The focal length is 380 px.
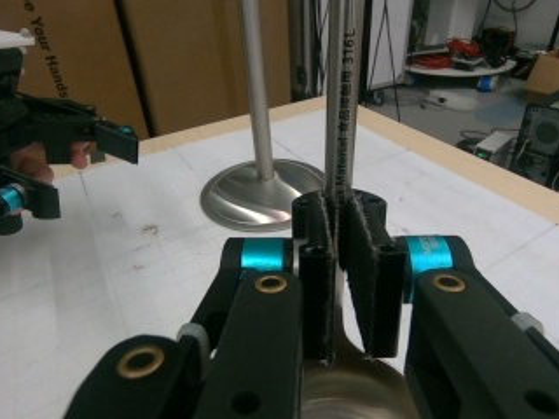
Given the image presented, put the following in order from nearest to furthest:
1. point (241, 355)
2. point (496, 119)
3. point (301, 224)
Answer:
point (241, 355)
point (301, 224)
point (496, 119)

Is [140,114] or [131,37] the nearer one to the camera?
[131,37]

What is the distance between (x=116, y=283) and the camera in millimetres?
327

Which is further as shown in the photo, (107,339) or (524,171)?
(524,171)

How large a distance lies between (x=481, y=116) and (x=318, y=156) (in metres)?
2.16

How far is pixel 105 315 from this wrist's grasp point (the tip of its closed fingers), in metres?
0.25

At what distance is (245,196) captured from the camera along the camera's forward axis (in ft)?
1.35

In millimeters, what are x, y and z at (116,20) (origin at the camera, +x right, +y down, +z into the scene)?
(-678, -789, 1601)

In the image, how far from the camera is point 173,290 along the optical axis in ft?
1.04

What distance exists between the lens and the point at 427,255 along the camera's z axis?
81 millimetres

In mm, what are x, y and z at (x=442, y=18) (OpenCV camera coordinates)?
(1181, -1383, 2676)

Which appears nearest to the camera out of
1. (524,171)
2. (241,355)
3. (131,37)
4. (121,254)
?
(241,355)

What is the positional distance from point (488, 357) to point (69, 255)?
0.39 meters

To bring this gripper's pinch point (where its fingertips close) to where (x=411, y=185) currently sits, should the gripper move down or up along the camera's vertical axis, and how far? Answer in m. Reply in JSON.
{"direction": "up", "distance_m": 0.033}

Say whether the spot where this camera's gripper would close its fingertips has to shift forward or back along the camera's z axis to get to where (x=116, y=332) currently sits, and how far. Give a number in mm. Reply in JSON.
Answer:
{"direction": "forward", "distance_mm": 173}

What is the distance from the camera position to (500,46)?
269.9 centimetres

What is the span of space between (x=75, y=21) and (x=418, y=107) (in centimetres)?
191.6

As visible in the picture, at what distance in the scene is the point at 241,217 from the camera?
388mm

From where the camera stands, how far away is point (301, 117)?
61.3cm

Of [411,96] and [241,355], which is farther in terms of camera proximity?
[411,96]

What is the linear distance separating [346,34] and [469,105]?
8.800ft

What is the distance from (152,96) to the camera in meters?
1.75

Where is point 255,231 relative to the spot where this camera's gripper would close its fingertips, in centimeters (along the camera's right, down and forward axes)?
(-3.7, 1.5, 26.2)

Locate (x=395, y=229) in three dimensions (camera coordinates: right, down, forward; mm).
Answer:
(112, 19, 362)

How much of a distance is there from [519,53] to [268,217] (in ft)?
10.36

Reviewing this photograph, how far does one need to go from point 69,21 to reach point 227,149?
1.42 meters

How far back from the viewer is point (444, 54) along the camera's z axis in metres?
2.65
